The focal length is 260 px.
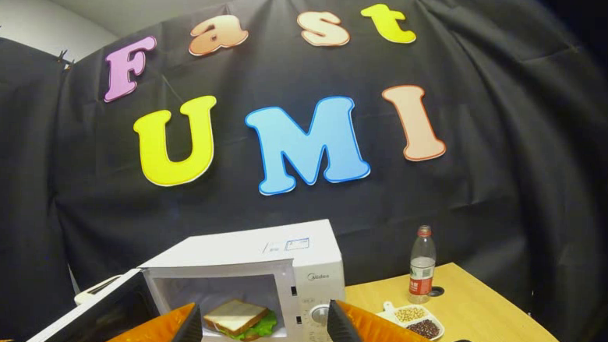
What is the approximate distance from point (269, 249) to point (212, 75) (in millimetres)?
720

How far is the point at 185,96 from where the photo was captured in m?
0.80

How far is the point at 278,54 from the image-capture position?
0.83 m

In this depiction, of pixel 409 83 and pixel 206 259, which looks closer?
pixel 206 259

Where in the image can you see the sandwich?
[238,318]

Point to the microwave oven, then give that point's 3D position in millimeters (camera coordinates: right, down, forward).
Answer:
[305, 259], at (6, 160, 380)

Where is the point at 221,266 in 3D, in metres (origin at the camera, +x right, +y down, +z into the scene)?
(-0.140, 0.186, 0.388)

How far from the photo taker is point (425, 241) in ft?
1.68

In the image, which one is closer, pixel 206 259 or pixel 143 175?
pixel 206 259

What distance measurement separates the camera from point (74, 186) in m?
0.72

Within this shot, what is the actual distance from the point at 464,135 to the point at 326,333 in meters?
0.84

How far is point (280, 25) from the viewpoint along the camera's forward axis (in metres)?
0.86

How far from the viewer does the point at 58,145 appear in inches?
29.26

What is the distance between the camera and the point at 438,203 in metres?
0.75

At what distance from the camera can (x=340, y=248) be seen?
731 mm

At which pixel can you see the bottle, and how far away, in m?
(422, 264), 0.498 m

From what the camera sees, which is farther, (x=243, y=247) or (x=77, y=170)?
(x=77, y=170)

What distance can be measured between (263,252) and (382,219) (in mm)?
443

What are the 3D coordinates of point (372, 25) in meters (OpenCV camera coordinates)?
(0.313, -0.698, 0.867)

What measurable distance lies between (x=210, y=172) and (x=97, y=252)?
60.2 cm
